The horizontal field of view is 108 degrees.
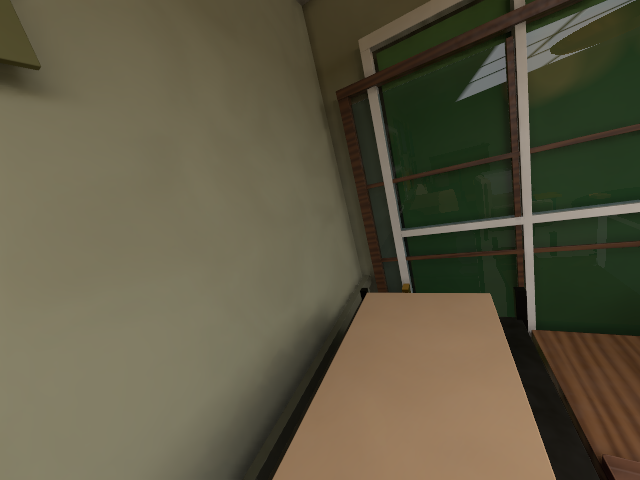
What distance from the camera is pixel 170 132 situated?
24.44 inches

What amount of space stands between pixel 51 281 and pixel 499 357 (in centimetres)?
86.4

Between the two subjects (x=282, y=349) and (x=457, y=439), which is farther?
(x=282, y=349)

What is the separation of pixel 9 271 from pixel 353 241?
152.4cm

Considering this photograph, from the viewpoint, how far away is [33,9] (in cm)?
42.6

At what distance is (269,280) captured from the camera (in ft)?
2.93

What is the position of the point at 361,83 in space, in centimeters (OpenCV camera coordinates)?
(22.5, -85.0, 127.6)

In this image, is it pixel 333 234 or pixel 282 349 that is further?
pixel 333 234

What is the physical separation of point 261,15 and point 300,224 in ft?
3.03

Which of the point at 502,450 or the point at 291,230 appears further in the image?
the point at 291,230

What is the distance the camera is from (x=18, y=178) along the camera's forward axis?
39.0 centimetres

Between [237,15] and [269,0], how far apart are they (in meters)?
0.34

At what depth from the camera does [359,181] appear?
4.799 feet

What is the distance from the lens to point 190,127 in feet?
2.21

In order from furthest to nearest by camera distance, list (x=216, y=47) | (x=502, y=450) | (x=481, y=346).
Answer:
(x=216, y=47) → (x=481, y=346) → (x=502, y=450)

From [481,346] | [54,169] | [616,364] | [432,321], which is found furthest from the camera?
[616,364]

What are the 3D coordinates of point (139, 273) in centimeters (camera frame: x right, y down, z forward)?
(-40.4, 7.5, 52.6)

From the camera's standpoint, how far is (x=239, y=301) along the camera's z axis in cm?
75.9

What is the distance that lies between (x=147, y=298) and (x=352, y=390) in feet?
1.64

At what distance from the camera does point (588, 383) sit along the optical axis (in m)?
0.97

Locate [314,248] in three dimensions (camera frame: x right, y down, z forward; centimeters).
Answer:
(-2.8, 4.4, 121.0)

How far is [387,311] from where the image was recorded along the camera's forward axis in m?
0.74

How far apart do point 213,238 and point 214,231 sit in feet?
0.07
